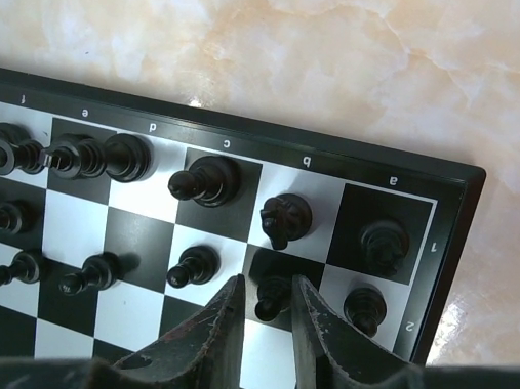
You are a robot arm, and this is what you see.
If you want to line up with the black pawn near (198, 266), is it a left or a right move? Reply in plain English.

Left, that's it.

Forward gap along the gripper's pointing direction between gripper tips and the black pawn near (198, 266)? Reply in plain English.

About 0.008 metres.

